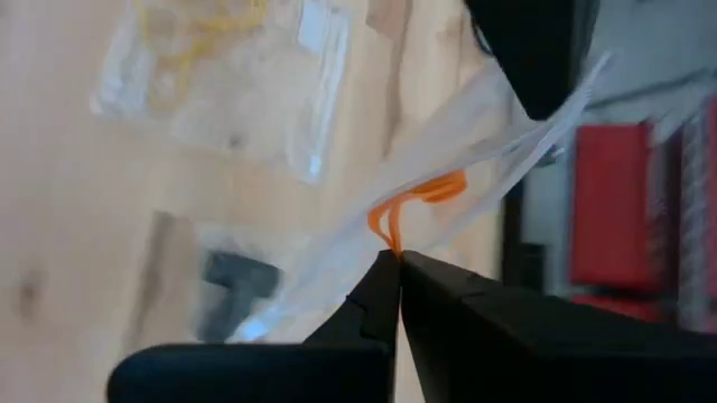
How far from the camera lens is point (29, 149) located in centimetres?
19.8

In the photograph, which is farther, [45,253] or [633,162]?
[633,162]

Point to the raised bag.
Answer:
[413,202]

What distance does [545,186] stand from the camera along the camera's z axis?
1703mm

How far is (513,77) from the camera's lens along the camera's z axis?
0.377 ft

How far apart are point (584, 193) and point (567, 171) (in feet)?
0.332

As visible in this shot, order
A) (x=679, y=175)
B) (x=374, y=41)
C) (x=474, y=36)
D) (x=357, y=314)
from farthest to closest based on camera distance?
(x=679, y=175) > (x=474, y=36) > (x=374, y=41) > (x=357, y=314)

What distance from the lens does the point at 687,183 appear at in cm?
95.7

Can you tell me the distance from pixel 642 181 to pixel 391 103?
3.681 feet

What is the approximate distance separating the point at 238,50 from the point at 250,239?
5.45 inches

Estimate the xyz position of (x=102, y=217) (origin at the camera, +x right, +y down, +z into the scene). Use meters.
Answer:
(-0.154, 0.008, 0.214)

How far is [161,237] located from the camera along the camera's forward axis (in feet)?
0.759

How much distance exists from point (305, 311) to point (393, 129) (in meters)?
0.184

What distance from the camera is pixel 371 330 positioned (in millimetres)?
61

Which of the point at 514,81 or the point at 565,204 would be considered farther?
the point at 565,204

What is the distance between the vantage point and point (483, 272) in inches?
16.17

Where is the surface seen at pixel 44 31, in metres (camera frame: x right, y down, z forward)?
(-0.179, -0.098, 0.204)

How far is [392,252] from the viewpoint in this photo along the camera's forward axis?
0.338ft
